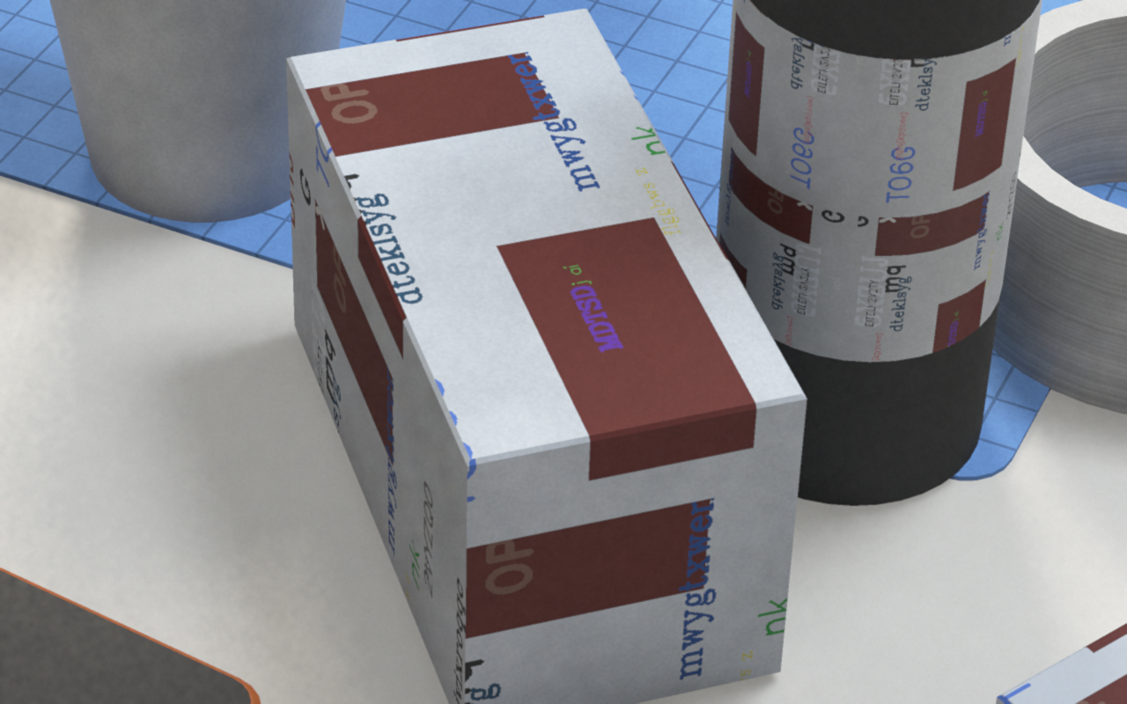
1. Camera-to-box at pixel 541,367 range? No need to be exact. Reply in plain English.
Measured from the camera, the box at pixel 541,367 is 65 centimeters away.
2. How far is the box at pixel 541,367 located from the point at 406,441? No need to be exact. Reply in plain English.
The box at pixel 541,367 and the point at 406,441 are 4 centimeters apart.
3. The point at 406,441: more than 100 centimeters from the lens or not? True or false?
false
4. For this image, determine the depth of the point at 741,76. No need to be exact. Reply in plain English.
The point at 741,76 is at a depth of 68 centimeters.
